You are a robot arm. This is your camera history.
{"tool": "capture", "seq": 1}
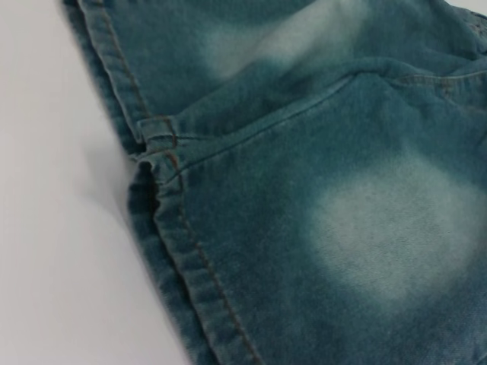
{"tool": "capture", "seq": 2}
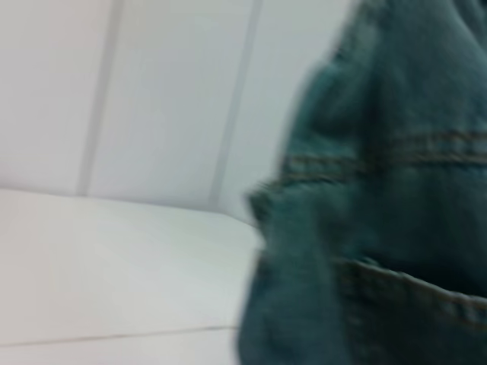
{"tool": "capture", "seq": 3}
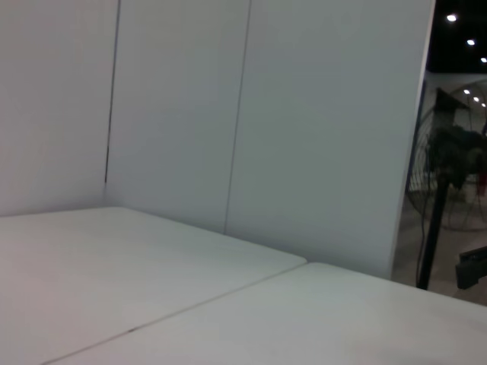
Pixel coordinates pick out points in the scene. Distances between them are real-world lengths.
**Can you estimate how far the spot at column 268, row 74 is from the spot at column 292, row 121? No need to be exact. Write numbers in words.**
Twelve centimetres.

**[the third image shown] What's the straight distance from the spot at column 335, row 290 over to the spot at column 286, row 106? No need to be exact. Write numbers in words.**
Forty-two centimetres.

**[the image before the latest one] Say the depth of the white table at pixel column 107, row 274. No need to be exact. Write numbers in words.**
Fifty-six centimetres.

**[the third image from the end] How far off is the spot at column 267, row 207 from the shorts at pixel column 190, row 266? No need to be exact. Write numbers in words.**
Six centimetres.

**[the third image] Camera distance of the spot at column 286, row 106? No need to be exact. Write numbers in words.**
One hundred centimetres.

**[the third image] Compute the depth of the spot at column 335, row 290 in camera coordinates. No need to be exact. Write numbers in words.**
Seventy-six centimetres.

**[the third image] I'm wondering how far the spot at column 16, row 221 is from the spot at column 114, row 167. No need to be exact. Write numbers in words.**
Thirty-three centimetres.

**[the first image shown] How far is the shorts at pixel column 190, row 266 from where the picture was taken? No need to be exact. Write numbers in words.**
Twenty-three centimetres.

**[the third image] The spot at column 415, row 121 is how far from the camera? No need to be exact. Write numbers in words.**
Eighty-seven centimetres.

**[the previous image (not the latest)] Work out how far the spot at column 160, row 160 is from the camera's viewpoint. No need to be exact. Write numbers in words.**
One hundred nine centimetres.

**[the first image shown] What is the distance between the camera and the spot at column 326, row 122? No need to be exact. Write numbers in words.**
Thirty-three centimetres.

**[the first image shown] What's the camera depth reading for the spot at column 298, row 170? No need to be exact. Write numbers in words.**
Thirty centimetres.

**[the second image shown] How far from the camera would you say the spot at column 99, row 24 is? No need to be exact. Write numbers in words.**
Ninety-two centimetres.

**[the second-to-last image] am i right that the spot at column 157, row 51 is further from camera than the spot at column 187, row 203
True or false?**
False.

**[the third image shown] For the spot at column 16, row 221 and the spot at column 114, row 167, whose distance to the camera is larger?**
The spot at column 114, row 167.

